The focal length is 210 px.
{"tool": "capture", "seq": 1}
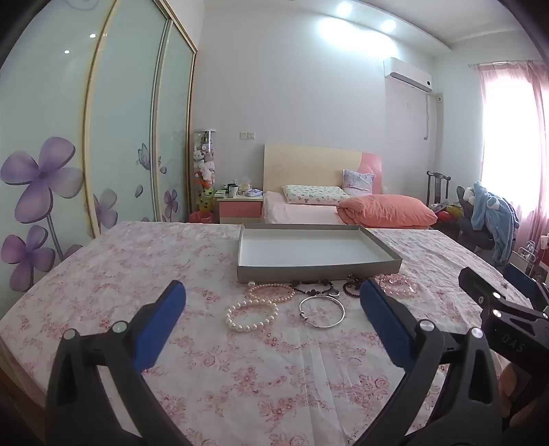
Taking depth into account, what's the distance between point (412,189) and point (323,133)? 1.62 m.
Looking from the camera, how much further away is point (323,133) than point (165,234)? 1.80 m.
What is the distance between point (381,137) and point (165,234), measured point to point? 2.79 m.
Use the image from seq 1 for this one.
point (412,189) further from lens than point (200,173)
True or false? True.
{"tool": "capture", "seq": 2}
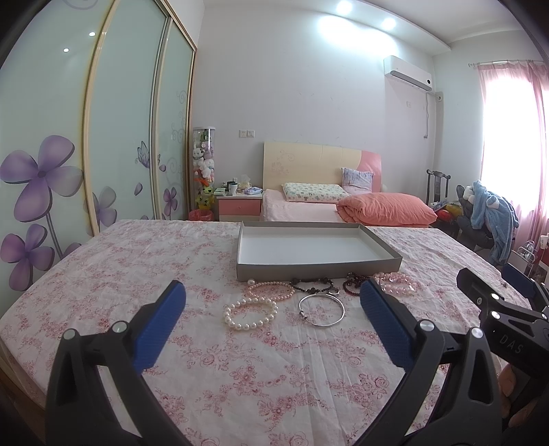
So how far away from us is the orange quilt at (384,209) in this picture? 1.31 m.
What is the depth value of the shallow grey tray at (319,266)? 0.35 m.
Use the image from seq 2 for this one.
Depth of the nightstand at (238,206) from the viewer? 2.16 m.
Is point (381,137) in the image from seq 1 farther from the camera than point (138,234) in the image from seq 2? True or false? True.
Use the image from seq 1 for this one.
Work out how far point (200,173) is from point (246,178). 0.55 m.
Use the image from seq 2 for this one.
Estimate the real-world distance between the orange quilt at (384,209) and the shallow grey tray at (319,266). 1.19 m.
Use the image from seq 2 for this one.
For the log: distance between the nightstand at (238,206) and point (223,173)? 0.52 m.
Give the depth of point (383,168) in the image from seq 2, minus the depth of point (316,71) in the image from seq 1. 0.47 m.
